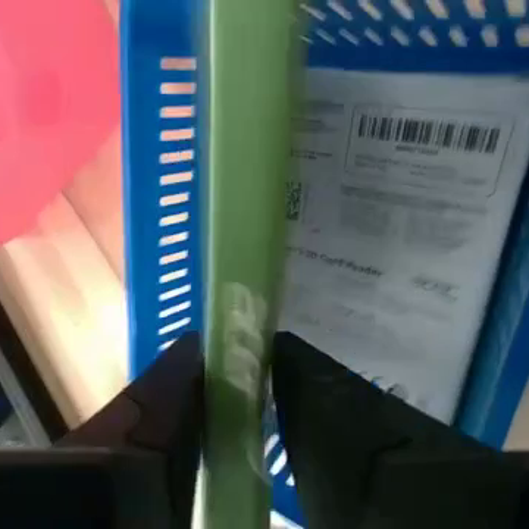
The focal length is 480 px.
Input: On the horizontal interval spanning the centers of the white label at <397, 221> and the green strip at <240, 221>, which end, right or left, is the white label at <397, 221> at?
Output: right
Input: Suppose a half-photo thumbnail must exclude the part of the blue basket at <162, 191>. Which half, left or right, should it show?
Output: right
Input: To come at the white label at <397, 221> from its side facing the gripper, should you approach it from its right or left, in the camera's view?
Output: left
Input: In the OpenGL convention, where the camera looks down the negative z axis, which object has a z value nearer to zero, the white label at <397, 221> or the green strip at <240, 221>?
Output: the green strip
